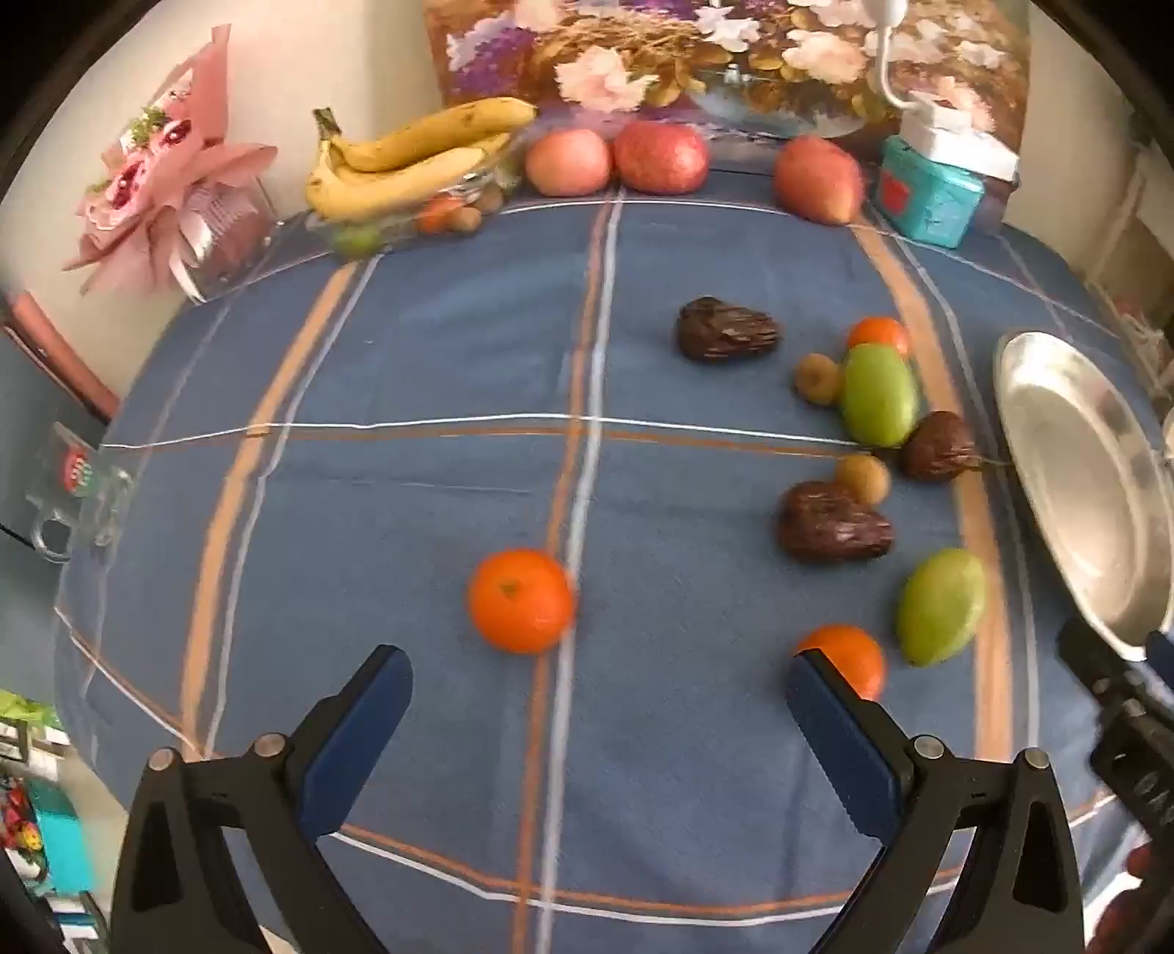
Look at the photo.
gripper opening for the orange @ (x=519, y=594) - 41 millimetres
camera depth of the orange @ (x=519, y=594) - 161 millimetres
distance the teal box @ (x=910, y=200) to the orange @ (x=519, y=594) - 417 millimetres
camera-to-teal box @ (x=910, y=200) distance - 234 millimetres
